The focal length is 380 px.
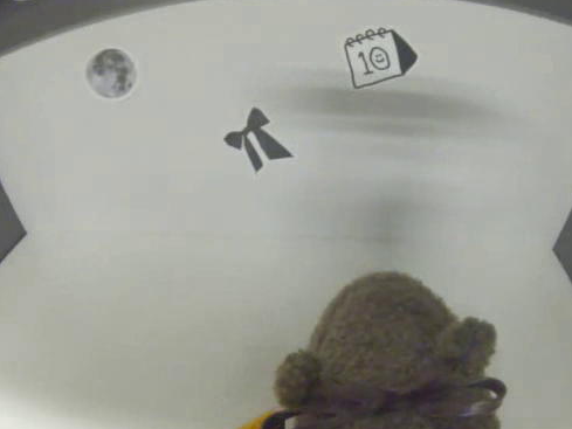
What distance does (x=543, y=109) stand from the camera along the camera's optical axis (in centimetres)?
20.0

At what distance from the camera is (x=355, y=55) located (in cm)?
20.7

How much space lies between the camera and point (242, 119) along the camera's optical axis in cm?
24.1

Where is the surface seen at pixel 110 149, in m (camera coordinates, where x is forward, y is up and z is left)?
(0.259, 0.060, 0.132)

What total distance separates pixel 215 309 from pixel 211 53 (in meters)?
0.19

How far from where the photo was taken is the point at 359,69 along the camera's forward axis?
0.21 metres

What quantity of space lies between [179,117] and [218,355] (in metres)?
0.18

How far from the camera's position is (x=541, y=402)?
0.497 feet

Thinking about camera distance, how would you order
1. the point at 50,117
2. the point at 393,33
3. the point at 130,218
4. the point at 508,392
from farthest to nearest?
the point at 130,218 → the point at 50,117 → the point at 393,33 → the point at 508,392

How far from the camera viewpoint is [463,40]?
7.39 inches

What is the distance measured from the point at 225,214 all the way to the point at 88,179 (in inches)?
4.72

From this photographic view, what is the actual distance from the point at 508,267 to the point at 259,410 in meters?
0.22

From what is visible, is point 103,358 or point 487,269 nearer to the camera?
point 103,358

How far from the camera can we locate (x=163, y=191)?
279 mm

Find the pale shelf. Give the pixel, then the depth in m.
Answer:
(112, 350), 0.210 m

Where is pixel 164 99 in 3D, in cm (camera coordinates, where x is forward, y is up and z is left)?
(23.5, 9.1, 8.2)

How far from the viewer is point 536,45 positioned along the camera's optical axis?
0.18 meters

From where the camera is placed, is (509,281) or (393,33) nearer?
(393,33)
